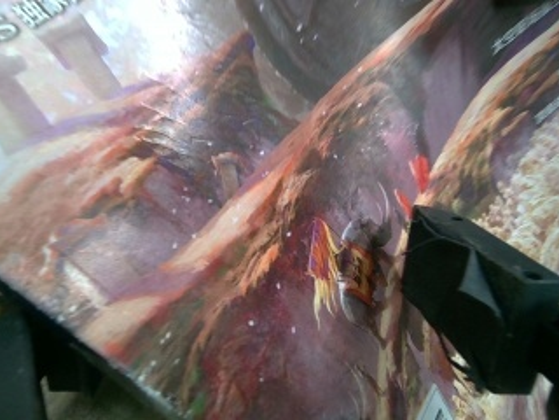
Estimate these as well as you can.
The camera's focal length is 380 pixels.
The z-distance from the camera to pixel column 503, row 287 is 3 inches.
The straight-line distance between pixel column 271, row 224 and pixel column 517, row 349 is 2 inches.
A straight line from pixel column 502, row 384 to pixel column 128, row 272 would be 3 inches long.
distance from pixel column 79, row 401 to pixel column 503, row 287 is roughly 3 inches
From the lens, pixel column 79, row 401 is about 3 inches away.
